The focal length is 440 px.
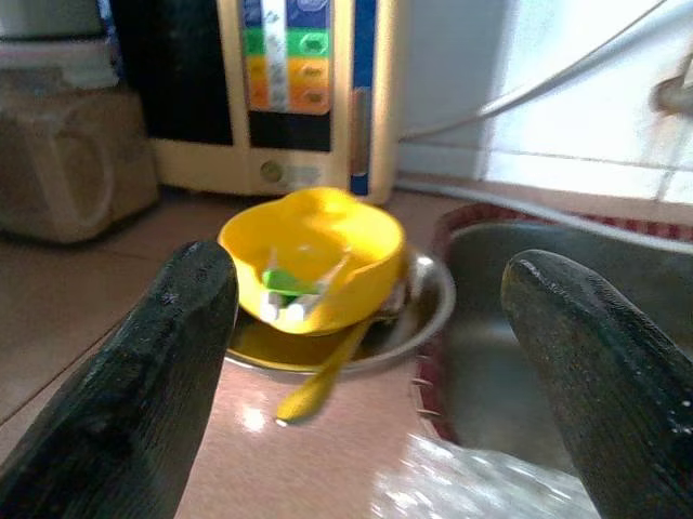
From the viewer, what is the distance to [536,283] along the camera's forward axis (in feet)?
0.30

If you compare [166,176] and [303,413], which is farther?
[166,176]

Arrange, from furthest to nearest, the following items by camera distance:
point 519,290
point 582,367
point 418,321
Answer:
1. point 418,321
2. point 519,290
3. point 582,367

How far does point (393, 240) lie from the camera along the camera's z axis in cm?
26.7

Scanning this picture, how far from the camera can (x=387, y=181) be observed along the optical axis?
0.39 metres

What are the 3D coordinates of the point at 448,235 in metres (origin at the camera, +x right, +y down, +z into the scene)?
(0.092, -0.023, 0.415)

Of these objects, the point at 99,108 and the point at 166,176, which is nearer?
the point at 99,108

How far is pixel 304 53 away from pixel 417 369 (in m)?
0.24

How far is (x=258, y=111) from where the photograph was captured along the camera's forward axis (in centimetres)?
35.9

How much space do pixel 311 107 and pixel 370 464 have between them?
0.877 ft

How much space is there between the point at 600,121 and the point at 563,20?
0.363 feet

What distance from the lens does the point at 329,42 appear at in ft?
1.07

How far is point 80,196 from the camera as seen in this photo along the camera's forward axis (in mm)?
324

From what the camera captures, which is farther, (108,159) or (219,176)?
(219,176)

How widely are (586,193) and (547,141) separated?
0.08 m

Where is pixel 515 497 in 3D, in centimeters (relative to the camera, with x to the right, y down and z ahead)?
(5.6, 8.2, 14.9)

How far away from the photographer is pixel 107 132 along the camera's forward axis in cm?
33.2

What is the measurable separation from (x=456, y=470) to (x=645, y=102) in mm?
456

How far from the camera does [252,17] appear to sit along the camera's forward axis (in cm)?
32.5

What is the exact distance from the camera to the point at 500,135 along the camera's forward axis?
0.49m

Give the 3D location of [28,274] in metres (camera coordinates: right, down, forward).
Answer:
(-0.234, 0.011, 0.316)

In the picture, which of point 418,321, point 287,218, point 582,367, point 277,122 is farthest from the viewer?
point 277,122

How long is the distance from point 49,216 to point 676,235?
546 millimetres
